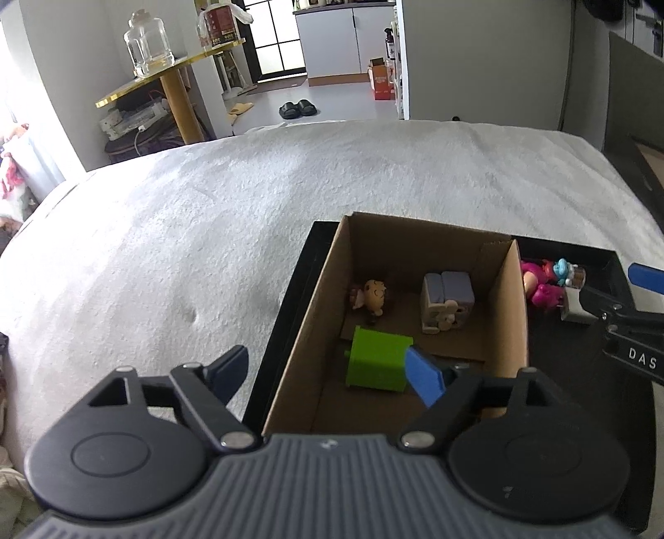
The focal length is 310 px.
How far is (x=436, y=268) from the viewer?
0.936 ft

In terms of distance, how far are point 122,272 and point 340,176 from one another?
16.30 inches

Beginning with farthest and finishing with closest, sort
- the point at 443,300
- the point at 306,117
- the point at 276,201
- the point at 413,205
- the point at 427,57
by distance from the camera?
1. the point at 306,117
2. the point at 427,57
3. the point at 276,201
4. the point at 413,205
5. the point at 443,300

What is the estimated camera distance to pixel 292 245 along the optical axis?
406 mm

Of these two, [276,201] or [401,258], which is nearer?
[401,258]

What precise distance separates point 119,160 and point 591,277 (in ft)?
5.94

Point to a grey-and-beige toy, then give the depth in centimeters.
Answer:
(447, 301), 25.5 centimeters

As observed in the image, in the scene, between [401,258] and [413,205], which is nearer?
[401,258]

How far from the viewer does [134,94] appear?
121.3cm

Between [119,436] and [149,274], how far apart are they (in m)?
0.44

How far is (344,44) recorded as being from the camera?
2.10 metres

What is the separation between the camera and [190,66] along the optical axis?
128.1 cm

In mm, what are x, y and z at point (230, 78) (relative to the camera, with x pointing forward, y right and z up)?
(2682, -1032, 2095)

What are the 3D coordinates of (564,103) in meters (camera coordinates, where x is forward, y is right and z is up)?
(1.134, 1.326, 0.960)

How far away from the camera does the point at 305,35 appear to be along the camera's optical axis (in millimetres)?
2079

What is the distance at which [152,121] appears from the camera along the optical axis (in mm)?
1201

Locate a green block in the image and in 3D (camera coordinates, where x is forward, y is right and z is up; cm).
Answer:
[380,363], at (22.7, 4.0, -6.8)

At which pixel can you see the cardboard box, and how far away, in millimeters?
[305, 332], 205 millimeters

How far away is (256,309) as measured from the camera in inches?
13.53

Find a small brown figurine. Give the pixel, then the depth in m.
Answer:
[372, 299], 0.286 m

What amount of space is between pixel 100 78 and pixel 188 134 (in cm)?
94.1
